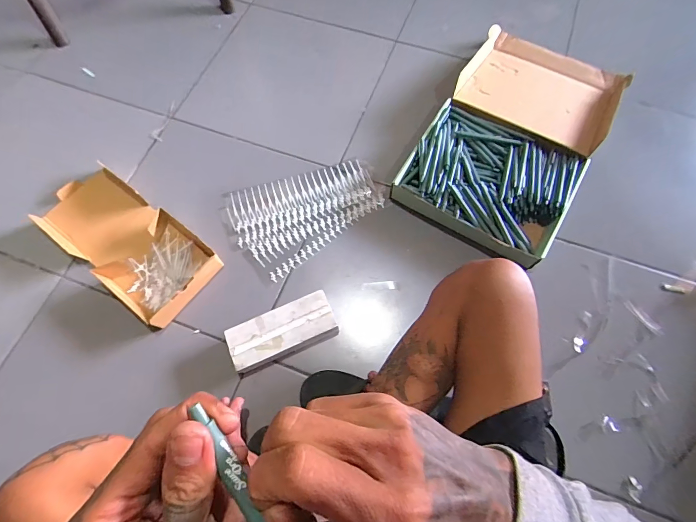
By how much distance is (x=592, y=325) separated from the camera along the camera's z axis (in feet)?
2.042

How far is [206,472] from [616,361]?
67.9cm

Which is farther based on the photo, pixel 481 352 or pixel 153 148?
pixel 153 148

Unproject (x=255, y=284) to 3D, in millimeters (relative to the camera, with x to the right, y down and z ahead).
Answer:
(-173, 44, 673)

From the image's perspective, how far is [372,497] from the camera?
0.470 feet

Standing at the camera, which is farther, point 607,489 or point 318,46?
point 318,46

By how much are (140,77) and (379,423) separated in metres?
0.954

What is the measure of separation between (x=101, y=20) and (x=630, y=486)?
1379mm

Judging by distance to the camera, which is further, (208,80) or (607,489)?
(208,80)

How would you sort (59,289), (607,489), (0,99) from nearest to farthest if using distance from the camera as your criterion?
(607,489) < (59,289) < (0,99)

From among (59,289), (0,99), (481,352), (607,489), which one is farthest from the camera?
(0,99)

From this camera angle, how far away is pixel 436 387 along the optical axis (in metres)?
0.479

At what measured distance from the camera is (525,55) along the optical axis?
81.2 centimetres

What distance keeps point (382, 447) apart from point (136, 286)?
648mm

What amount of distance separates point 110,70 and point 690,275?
1315 millimetres

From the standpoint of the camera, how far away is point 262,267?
0.682 m

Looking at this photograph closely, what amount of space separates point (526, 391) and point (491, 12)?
877mm

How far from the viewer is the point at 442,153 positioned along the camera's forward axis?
0.694 meters

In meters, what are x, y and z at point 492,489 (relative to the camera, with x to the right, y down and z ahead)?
(0.077, 0.122, 0.192)

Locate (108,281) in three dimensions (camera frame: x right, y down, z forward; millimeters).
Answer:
(-430, 37, 646)

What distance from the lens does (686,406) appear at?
544 mm

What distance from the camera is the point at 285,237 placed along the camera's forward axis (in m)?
0.702

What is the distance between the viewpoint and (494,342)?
0.469 meters
